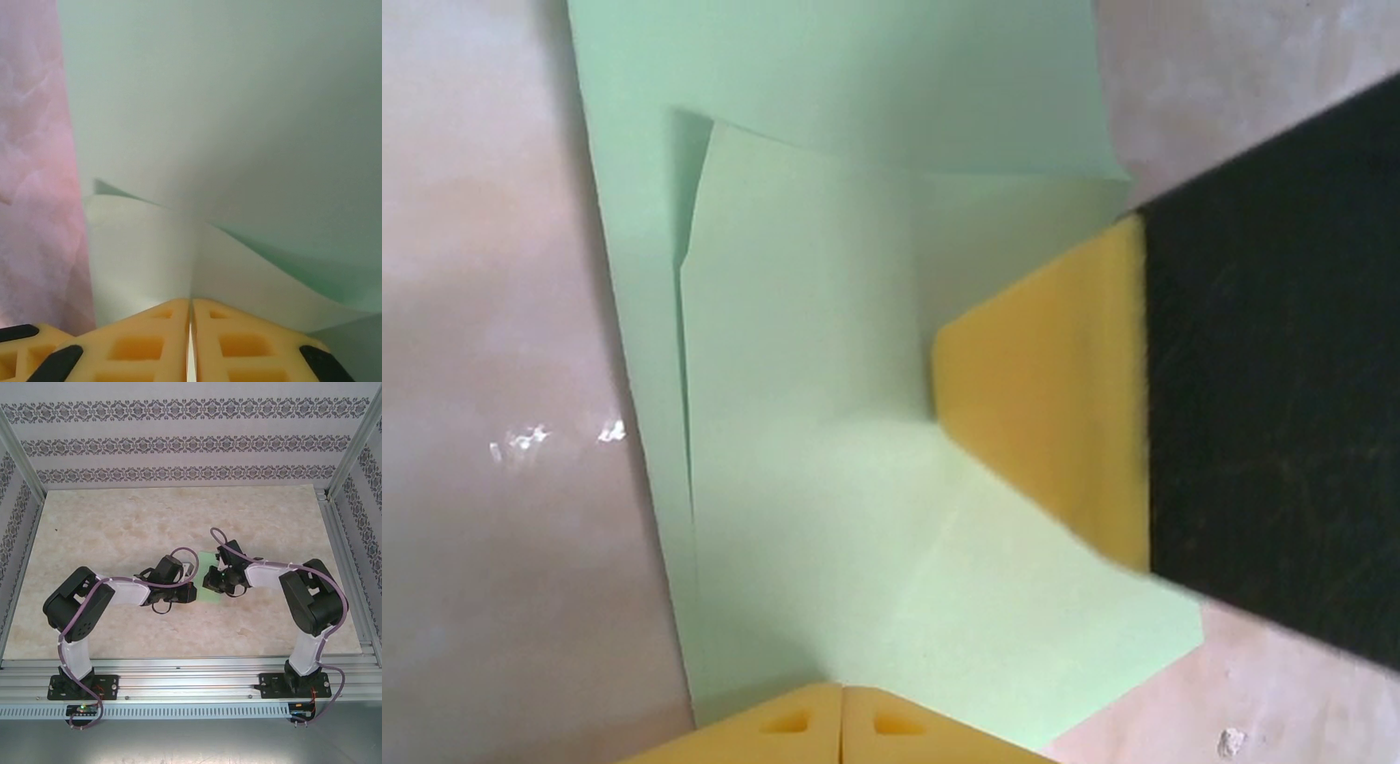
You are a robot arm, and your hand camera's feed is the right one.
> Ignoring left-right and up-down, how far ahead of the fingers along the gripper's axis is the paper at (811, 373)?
0.022 metres
